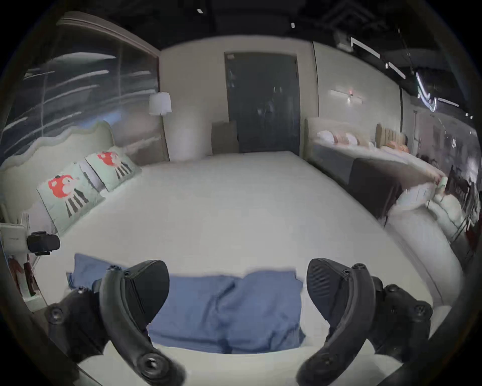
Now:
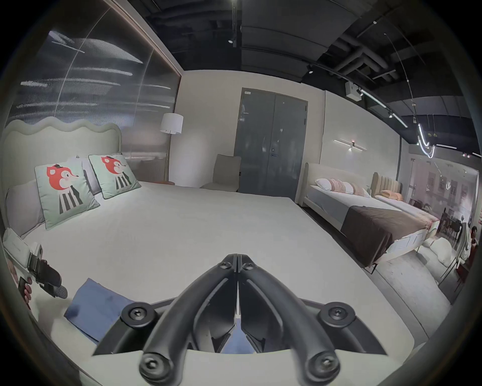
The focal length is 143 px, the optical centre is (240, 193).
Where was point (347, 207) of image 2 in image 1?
[352, 159]
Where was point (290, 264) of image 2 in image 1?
[294, 212]
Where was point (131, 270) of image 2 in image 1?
[139, 244]
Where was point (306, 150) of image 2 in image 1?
[303, 104]
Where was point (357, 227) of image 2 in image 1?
[364, 177]
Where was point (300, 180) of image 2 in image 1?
[301, 137]
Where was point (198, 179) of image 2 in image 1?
[197, 151]
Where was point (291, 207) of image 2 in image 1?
[294, 159]
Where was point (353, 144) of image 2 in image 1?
[351, 94]
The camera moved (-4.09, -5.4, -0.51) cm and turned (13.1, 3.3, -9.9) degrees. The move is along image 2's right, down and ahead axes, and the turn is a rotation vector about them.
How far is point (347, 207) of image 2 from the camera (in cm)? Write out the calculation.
Match in image 1: (352, 159)
Lens distortion: too large to triangulate
Estimated depth: about 150.2 cm
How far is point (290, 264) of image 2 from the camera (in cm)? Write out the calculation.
Match in image 1: (294, 212)
Lens distortion: too large to triangulate
Estimated depth: about 45.2 cm
